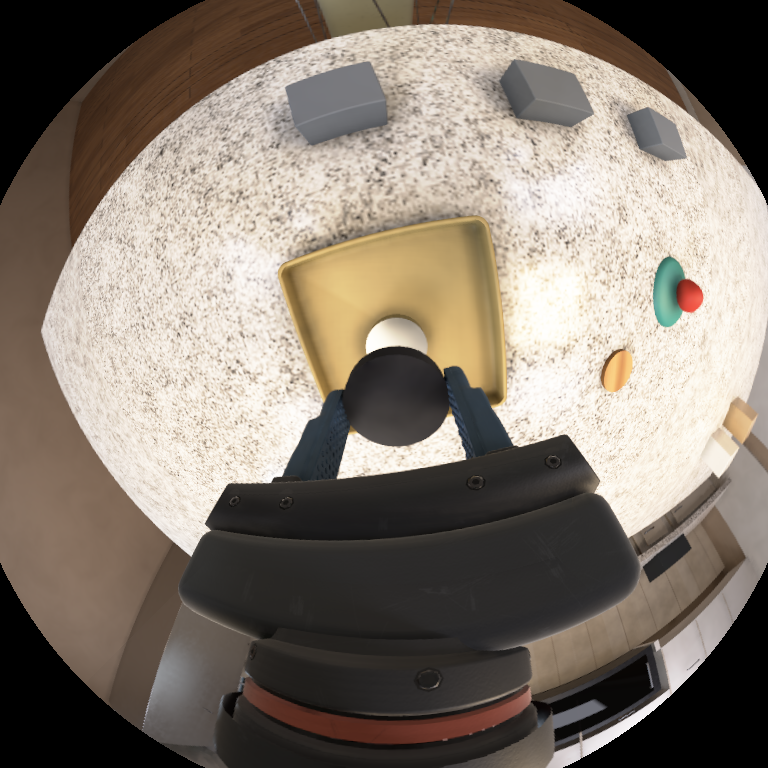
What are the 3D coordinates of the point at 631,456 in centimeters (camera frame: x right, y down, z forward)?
(52.6, 15.4, 34.4)

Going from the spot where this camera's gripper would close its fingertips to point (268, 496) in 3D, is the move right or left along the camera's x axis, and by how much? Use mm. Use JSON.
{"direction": "left", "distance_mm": 42}

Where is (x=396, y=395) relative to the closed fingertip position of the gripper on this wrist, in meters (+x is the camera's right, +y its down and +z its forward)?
(0.000, 0.001, -0.015)

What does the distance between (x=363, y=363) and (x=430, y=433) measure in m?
0.058

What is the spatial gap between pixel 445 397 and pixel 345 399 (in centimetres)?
5.5

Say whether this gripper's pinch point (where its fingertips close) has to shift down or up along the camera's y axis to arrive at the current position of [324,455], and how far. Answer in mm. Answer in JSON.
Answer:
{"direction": "down", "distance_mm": 25}

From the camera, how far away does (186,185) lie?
176 millimetres

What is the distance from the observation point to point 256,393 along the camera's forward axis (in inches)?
12.01

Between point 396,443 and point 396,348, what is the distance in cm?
5.8

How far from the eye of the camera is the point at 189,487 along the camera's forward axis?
0.437m

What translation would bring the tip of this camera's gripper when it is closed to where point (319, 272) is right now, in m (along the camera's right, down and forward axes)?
(-0.071, -0.116, 0.079)

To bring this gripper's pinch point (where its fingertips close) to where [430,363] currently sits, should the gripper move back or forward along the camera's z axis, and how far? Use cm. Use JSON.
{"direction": "back", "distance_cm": 2.1}

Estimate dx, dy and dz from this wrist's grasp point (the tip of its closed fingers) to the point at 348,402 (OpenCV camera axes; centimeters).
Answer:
(-2.7, 0.5, -1.1)

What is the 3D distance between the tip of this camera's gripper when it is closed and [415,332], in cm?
10.4

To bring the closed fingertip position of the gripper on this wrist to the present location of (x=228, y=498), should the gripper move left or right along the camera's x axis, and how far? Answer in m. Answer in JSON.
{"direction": "left", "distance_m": 0.058}

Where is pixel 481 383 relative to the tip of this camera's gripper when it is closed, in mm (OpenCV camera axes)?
(105, -6, 128)

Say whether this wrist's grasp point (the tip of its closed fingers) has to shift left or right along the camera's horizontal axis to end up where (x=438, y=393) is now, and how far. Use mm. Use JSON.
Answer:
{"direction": "right", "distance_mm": 22}

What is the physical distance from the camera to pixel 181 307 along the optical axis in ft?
0.825

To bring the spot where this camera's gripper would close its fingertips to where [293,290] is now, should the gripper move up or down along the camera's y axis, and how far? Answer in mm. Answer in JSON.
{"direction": "up", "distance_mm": 99}

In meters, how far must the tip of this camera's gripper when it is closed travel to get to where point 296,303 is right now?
0.153
